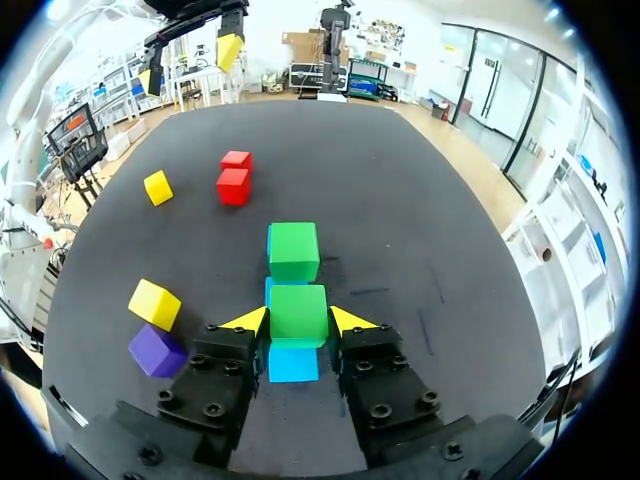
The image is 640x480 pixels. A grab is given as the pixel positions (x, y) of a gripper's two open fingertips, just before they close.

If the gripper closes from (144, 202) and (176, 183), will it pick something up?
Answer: Yes

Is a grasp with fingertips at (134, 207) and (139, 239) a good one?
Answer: No

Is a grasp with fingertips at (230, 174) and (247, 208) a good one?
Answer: No

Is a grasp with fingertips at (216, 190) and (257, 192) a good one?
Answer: Yes

